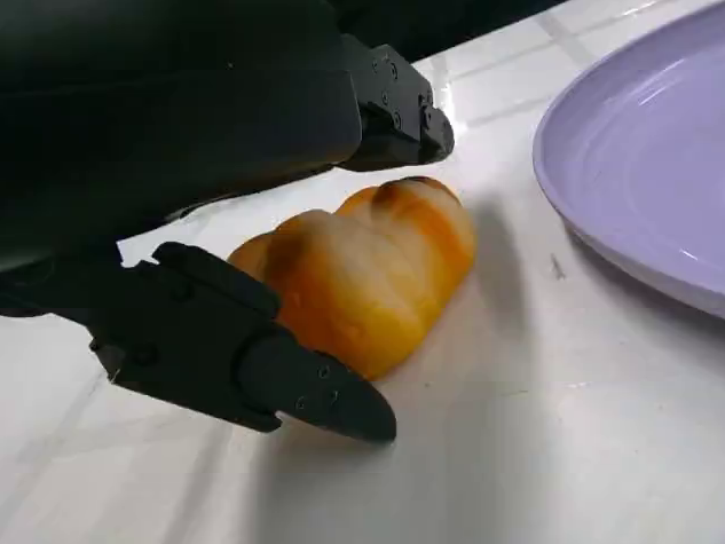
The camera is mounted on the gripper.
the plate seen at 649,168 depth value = 16 cm
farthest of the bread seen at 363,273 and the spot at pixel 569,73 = the spot at pixel 569,73
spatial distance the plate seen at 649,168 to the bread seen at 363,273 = 12 cm
